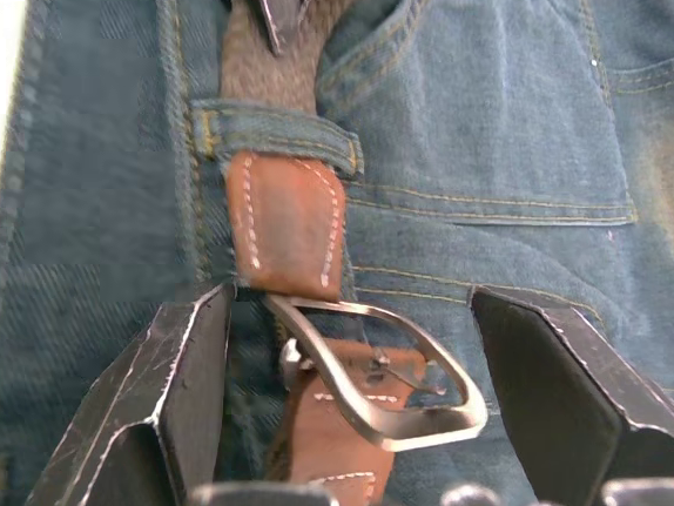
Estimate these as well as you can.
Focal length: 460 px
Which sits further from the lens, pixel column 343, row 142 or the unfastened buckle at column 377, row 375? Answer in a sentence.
Checking the unfastened buckle at column 377, row 375 against pixel column 343, row 142, the farther from the camera turns out to be pixel column 343, row 142.

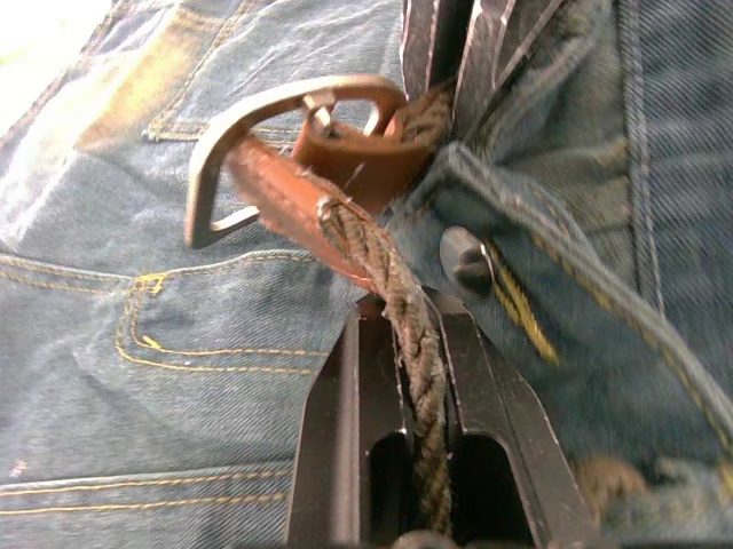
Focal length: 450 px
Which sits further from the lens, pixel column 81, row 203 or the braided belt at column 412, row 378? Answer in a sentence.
Checking the braided belt at column 412, row 378 against pixel column 81, row 203, the farther from the camera turns out to be pixel column 81, row 203.

